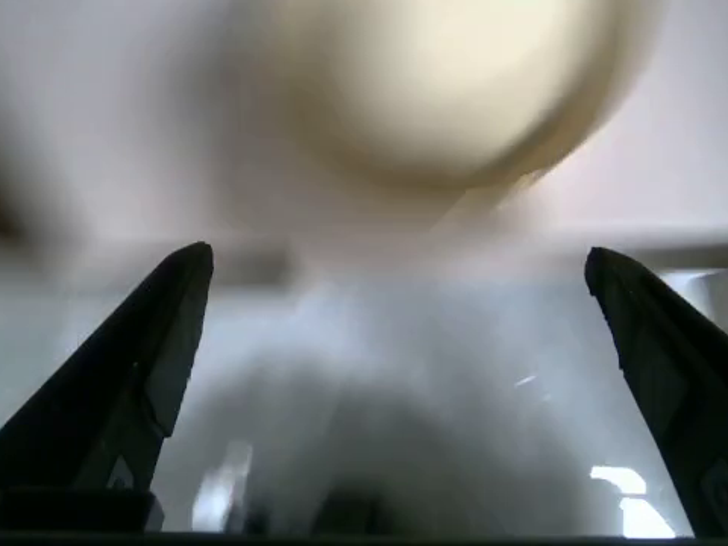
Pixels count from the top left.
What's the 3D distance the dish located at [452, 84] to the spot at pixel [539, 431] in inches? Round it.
~18 inches

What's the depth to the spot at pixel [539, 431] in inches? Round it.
The camera is 22 inches from the spot at pixel [539, 431].

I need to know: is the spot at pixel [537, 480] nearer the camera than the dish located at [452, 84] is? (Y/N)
N.

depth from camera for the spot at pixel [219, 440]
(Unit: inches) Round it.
Maybe 26 inches.

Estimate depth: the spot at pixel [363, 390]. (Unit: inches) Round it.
About 25 inches.

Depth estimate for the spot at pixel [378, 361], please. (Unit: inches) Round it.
Depth: 24 inches.

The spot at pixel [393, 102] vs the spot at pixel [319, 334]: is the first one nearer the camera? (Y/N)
Y.

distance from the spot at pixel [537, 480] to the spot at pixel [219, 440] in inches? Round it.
Around 16 inches, point to point.

